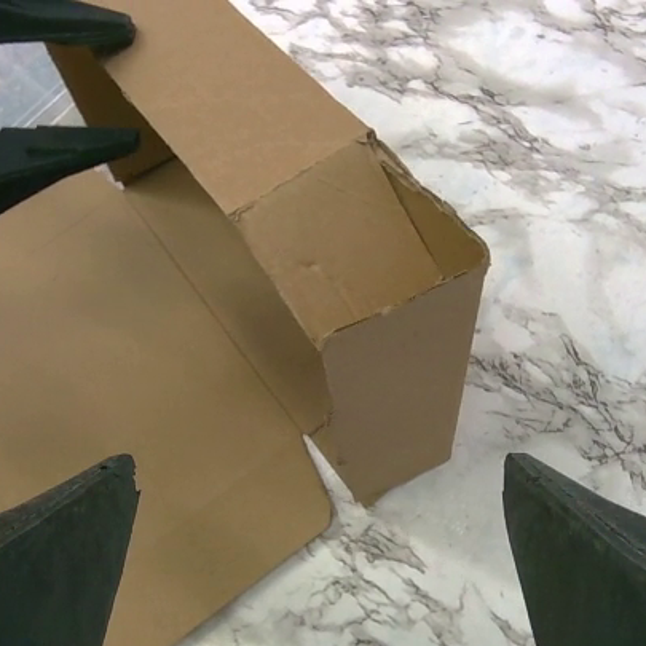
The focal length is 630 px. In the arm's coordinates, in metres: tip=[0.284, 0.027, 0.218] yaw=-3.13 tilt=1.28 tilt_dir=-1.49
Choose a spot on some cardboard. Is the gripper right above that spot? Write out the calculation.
Cardboard: pixel (153, 287)
Where the gripper would land: (418, 569)
Offset right in the picture ≈ -0.173 m
Offset up in the picture ≈ 0.194 m
Picture right, in the arm's axes = (cos(yaw), sin(yaw)) = (cos(-3.13), sin(-3.13)) = (-1.000, -0.012)
Picture up, in the arm's axes = (-sin(yaw), cos(yaw)) = (0.012, -1.000)
Move = offset right × picture right + offset up × picture up = -0.173 × (-1.000, -0.012) + 0.194 × (0.012, -1.000) = (0.175, -0.192) m
Target = tip + move = (0.284, 0.027) + (0.175, -0.192) = (0.459, -0.165) m
Distance to move = √(0.175² + (-0.192)²) = 0.260 m
Lined up (within 0.02 m)? 0.260 ≥ 0.02, so no
